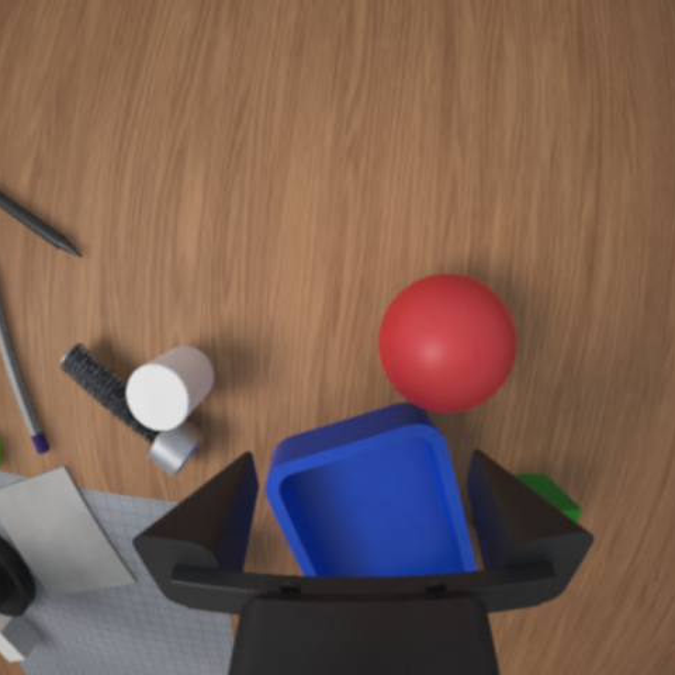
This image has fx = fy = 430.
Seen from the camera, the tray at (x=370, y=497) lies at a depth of 25 centimetres.
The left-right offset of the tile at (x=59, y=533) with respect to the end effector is 22 centimetres to the left.
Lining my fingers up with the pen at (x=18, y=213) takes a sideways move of 21 centimetres to the left.
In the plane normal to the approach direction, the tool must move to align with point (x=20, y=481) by 24 centimetres to the left and 9 centimetres down.
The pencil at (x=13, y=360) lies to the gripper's left.
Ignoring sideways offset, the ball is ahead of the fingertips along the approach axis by 5 centimetres.
